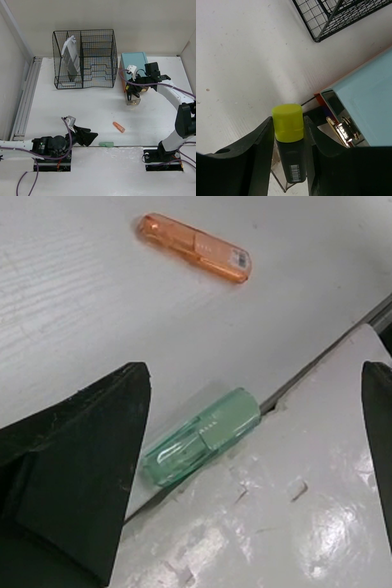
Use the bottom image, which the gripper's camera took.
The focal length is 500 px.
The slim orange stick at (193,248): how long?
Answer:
3.4 inches
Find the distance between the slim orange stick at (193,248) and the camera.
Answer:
13.4 inches
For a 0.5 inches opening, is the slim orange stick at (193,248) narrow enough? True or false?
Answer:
False
